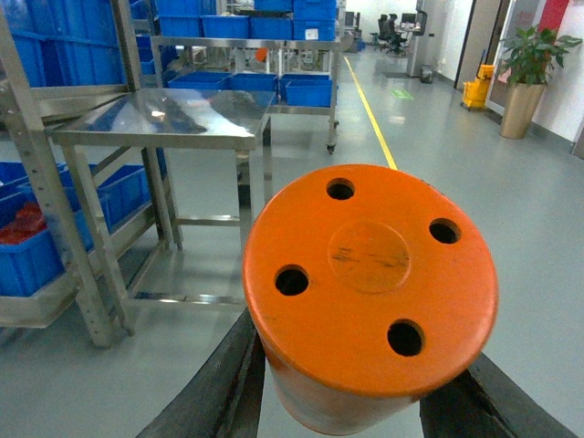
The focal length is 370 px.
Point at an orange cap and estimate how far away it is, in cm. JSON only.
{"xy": [370, 296], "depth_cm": 6.3}
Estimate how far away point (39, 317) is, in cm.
104.2
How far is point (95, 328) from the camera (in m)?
1.253
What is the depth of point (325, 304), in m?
0.064
